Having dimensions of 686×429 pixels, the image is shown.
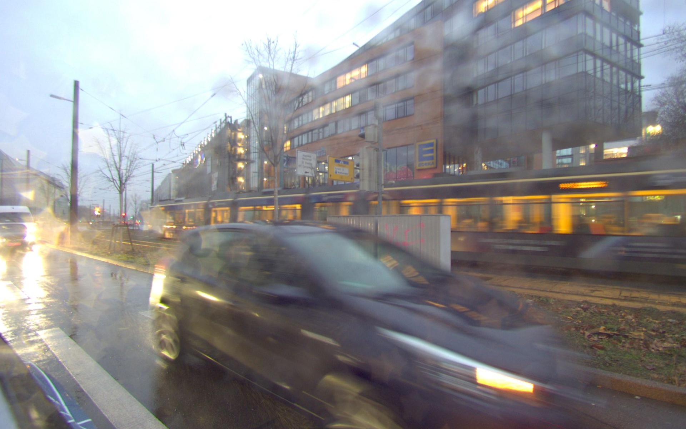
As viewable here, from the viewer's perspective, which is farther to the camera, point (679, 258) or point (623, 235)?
point (623, 235)

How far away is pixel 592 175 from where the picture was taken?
10.4m

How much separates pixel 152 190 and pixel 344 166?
32.7m

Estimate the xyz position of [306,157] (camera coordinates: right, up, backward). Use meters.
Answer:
(-2.67, 4.64, -30.61)

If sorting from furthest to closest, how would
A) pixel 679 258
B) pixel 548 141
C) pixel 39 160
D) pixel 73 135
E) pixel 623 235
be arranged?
pixel 39 160 → pixel 548 141 → pixel 73 135 → pixel 623 235 → pixel 679 258

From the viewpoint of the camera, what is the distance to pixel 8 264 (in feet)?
58.5

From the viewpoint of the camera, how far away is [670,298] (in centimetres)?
917

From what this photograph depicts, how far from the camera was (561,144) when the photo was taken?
38992 mm

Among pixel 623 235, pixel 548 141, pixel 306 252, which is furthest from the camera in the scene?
pixel 548 141

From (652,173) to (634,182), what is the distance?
43cm

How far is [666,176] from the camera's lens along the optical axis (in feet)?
30.6

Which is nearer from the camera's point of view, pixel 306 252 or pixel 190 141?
pixel 306 252

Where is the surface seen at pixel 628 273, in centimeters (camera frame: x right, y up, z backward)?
(806, -162, -990)

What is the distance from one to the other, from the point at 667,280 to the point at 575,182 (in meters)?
3.34

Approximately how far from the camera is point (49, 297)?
699 cm

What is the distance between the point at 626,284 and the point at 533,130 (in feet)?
89.6

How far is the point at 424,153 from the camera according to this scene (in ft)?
130

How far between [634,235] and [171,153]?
22.7m

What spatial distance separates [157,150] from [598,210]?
25.0 metres

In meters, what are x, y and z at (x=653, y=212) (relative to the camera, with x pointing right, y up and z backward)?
(8.36, 0.01, -9.43)

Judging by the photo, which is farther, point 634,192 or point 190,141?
point 190,141

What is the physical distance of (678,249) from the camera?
359 inches

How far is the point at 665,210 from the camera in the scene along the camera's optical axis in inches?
364
